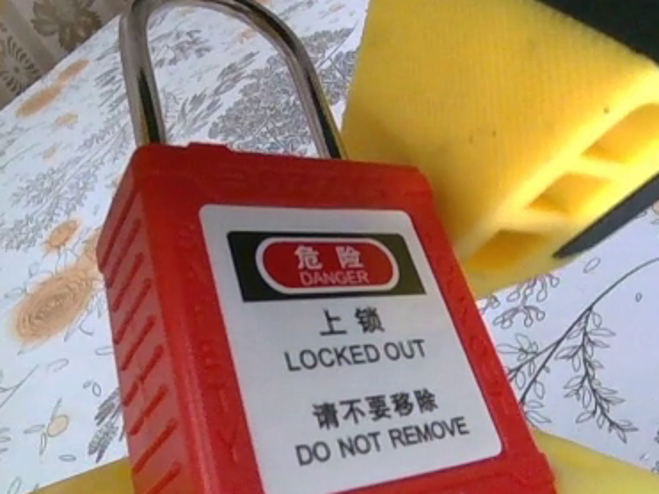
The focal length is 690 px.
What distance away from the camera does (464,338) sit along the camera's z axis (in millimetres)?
79

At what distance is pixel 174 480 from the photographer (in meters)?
0.064

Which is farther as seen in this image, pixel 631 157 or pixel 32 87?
pixel 32 87

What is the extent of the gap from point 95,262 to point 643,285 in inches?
9.75

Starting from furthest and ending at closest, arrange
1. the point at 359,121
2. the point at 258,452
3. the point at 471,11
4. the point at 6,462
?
1. the point at 6,462
2. the point at 359,121
3. the point at 471,11
4. the point at 258,452

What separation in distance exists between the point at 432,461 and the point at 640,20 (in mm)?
49

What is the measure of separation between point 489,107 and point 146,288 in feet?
0.152

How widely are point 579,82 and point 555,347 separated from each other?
147mm

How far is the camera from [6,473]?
10.29 inches

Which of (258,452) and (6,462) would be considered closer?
(258,452)

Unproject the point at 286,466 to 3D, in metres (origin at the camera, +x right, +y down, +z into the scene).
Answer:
(-0.004, 0.020, 0.063)

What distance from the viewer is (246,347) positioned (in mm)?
67

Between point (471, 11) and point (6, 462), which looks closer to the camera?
point (471, 11)

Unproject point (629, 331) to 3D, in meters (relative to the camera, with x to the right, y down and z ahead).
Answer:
(0.088, 0.025, 0.201)

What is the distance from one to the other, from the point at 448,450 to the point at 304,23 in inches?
16.11

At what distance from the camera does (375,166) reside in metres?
0.088

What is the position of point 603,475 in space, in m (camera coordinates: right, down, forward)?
(0.031, 0.026, 0.078)

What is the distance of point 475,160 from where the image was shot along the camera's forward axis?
87mm

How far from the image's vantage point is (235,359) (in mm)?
66

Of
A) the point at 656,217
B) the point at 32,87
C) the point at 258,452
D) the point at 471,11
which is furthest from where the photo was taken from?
the point at 32,87

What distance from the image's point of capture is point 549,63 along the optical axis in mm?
77

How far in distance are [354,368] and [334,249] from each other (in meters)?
0.014

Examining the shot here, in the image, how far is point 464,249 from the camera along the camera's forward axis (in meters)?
0.092
